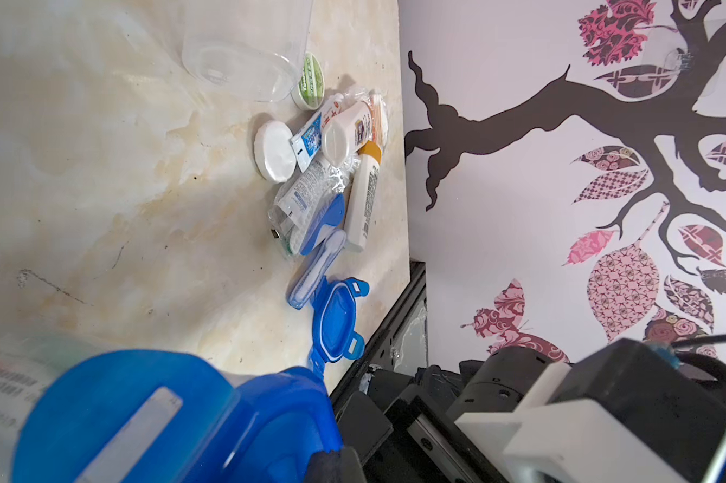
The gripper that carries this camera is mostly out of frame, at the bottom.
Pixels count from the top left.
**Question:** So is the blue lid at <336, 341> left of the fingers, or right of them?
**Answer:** Right.

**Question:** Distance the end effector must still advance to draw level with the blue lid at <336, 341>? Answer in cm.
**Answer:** 28.0 centimetres.

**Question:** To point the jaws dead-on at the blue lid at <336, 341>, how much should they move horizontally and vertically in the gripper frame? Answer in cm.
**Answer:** 1.0 centimetres right; 17.7 centimetres down.

